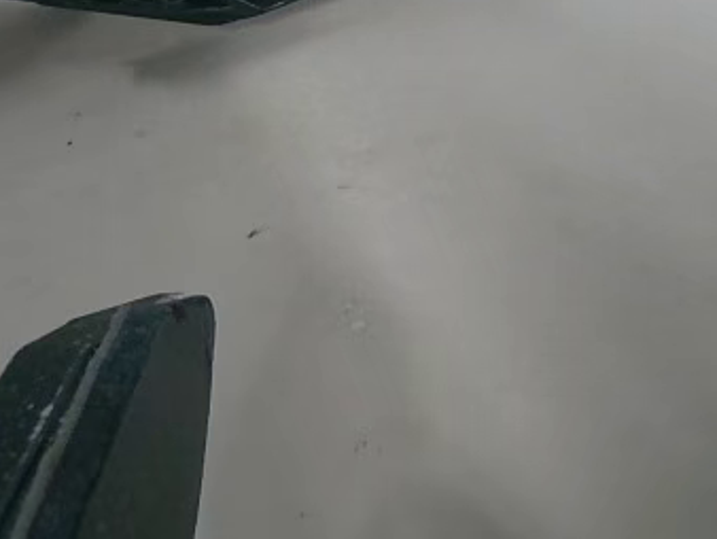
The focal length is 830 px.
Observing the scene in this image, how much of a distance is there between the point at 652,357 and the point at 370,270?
50mm

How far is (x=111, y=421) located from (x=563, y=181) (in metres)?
0.10

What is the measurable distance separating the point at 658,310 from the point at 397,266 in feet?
0.14

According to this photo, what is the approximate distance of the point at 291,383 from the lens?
130 mm

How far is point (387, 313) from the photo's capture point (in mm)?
136

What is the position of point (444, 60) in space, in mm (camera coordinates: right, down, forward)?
(19, -47, 185)

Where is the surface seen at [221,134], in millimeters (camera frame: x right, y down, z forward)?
(-30, -30, 187)

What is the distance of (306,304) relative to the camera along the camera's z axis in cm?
14.2

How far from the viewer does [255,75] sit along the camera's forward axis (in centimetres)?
20.1

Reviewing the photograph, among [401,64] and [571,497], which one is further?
[401,64]

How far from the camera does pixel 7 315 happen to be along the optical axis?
15.8 cm

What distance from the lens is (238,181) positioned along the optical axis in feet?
0.57

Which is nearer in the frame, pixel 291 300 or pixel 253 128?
pixel 291 300

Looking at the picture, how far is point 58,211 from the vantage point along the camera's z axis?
181mm

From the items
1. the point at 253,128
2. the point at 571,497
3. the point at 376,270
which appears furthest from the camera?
the point at 253,128

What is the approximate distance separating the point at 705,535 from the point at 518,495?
0.076 feet

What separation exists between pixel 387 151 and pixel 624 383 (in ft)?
0.24

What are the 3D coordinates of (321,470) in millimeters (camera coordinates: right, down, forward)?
(-5, 28, 117)

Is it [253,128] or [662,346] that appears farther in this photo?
[253,128]

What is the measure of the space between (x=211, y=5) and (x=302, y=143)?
0.06 meters

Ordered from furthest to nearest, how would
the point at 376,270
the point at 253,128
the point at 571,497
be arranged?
the point at 253,128 → the point at 376,270 → the point at 571,497

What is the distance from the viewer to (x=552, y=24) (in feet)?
0.61

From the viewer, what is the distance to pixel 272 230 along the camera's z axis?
0.16 m
